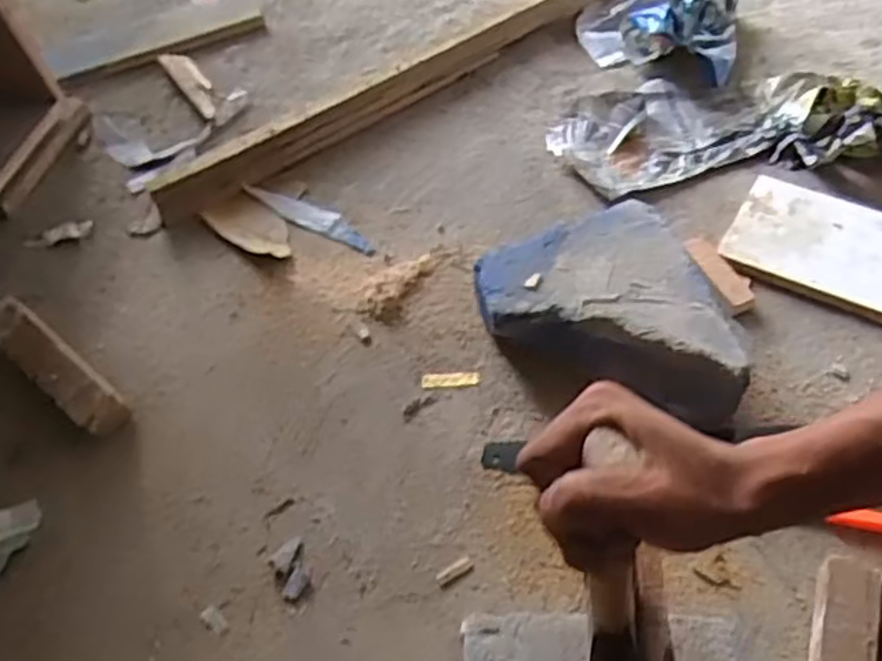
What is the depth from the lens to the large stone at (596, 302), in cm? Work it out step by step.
Edges: (474, 268), (750, 370)
Actual span parallel to the image plane ~ 29.4 cm
Span in the image = sqrt((750 - 474)**2 + (370 - 268)**2) = 294 px
Focal length ~ 790 px
Distance from the camera = focal length * actual span / span in the image = 790 * 29.4 / 294 = 79.0 cm
